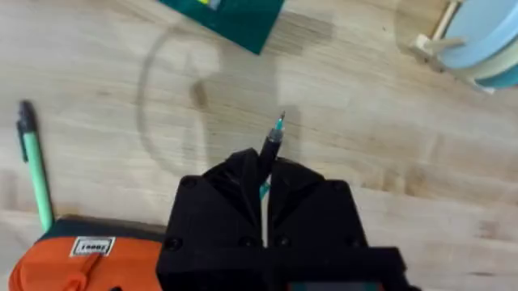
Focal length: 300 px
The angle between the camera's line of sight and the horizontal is 74 deg.
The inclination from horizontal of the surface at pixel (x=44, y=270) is 69 deg.
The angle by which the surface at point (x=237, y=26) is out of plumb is 88 deg.
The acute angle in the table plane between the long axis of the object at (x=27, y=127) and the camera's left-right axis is 89 deg.
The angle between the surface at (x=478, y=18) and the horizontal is 80 deg.
